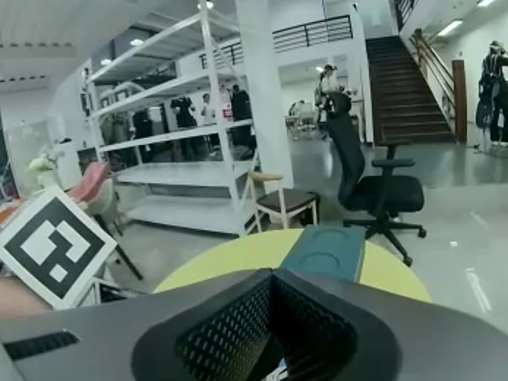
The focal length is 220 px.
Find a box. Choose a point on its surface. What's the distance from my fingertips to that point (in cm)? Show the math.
Where the fingertips would meet: pixel (263, 263), depth ≈ 10.7 cm
Box: pixel (327, 251), depth ≈ 43.8 cm
Ahead = object depth - fingertip depth = 43.8 - 10.7 = 33.1 cm
Right of the fingertips ≈ 11.3 cm
Down from the fingertips ≈ 13.9 cm
Total distance = √(ahead² + right² + down²) = √(33.1² + 11.3² + 13.9²) = 37.6 cm
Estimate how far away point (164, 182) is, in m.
1.763
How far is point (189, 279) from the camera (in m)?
0.491
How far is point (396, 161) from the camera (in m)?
1.113
